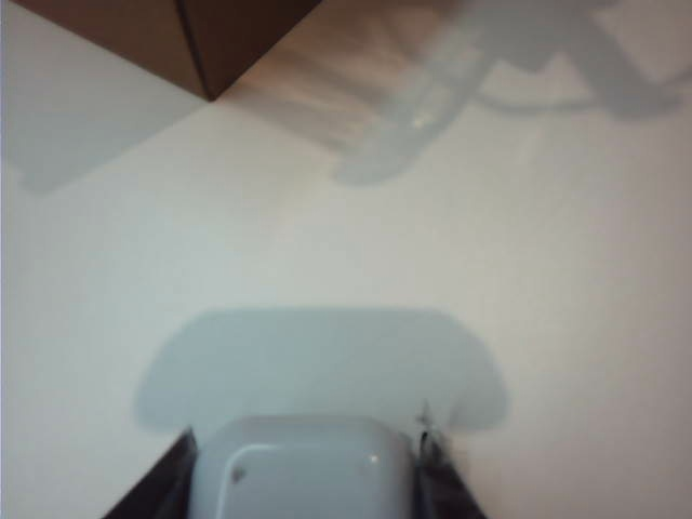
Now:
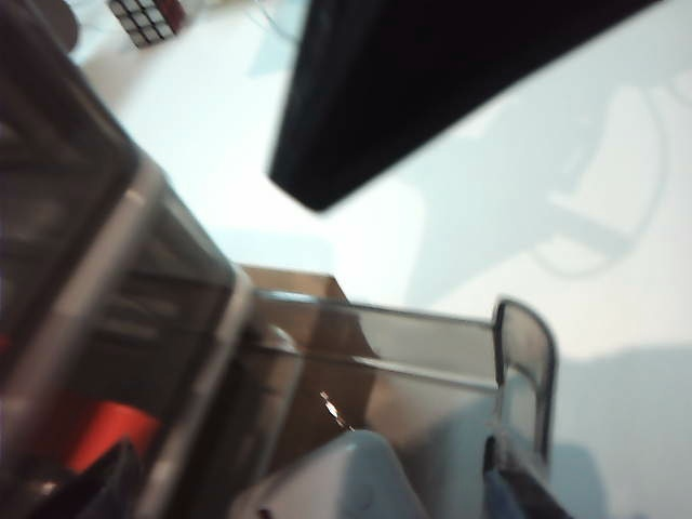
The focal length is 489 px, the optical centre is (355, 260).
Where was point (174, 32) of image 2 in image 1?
out of view
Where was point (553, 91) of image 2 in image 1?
out of view
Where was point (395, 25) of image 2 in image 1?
moved
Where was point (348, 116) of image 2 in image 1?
moved
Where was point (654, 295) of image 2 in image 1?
out of view
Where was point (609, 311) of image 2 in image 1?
out of view
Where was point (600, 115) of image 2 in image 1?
out of view
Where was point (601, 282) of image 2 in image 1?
out of view
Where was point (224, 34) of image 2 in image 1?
out of view
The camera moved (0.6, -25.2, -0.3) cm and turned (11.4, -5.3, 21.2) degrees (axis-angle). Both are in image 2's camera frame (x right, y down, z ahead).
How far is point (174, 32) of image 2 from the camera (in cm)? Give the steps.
Match in image 1: out of view, so can't triangulate
Estimated depth: about 62.2 cm
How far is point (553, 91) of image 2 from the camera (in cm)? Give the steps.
Match in image 1: out of view, so can't triangulate
Estimated depth: about 38.6 cm
